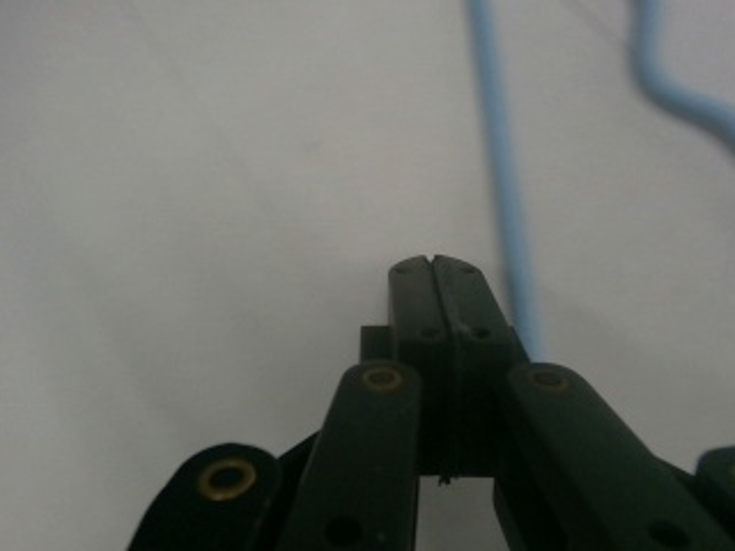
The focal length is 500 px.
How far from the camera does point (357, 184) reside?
0.123 meters

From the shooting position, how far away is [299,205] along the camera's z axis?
0.125 meters

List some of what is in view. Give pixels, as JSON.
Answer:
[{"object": "blue hanger", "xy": [501, 207]}]

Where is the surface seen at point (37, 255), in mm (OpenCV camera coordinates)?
(-90, -5, 138)

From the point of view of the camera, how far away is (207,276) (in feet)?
0.413

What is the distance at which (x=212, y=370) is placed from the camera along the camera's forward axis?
0.120 meters

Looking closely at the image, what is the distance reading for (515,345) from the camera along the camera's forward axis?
78 millimetres

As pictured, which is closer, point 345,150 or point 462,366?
point 462,366

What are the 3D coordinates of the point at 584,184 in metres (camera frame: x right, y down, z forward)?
(0.049, -0.020, 0.110)

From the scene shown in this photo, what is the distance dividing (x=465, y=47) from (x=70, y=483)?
5.70 inches

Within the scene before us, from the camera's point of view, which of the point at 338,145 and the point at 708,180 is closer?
the point at 708,180

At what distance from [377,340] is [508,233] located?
0.146 ft

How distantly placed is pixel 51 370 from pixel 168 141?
2.65 inches

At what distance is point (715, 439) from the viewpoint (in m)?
0.094

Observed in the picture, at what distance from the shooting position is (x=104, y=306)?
131 mm

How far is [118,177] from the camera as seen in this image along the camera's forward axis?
0.453 feet

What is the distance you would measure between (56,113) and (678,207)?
6.57 inches

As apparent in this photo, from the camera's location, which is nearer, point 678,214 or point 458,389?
point 458,389
